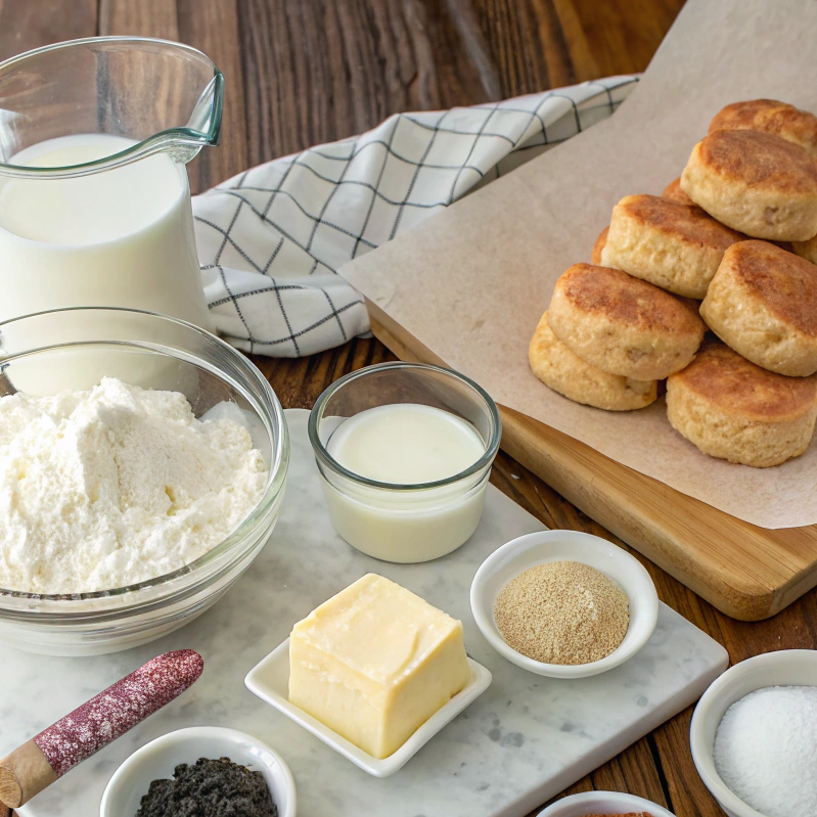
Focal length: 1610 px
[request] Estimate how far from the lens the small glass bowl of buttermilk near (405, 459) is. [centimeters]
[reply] Approximately 70.2 cm.
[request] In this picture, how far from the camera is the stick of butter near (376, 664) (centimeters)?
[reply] Approximately 58.6 cm.
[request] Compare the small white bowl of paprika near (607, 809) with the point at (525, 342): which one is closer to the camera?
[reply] The small white bowl of paprika near (607, 809).
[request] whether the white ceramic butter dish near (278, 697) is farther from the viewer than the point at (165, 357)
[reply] No.
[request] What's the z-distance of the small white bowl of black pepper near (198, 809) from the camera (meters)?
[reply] Approximately 0.571 m.
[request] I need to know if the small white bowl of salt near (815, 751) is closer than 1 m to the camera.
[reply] Yes.
